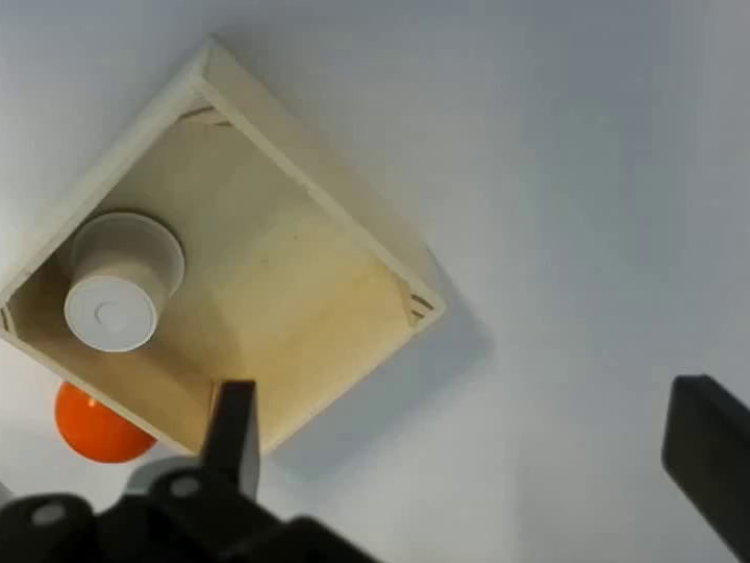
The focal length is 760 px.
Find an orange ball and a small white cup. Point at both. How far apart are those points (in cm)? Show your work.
Orange ball: at (102, 426), depth ≈ 34.9 cm
Small white cup: at (125, 267), depth ≈ 30.2 cm
Offset in the image plane ≈ 7.4 cm
Depth offset = 34.9 - 30.2 = 4.7 cm
Total distance = √(offset in the image plane² + depth offset²) = √(7.4² + 4.7²) = 8.8 cm
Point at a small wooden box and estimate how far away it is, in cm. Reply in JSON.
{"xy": [297, 277], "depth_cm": 35.8}
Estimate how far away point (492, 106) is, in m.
0.325
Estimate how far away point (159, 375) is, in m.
0.355
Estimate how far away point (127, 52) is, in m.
0.303
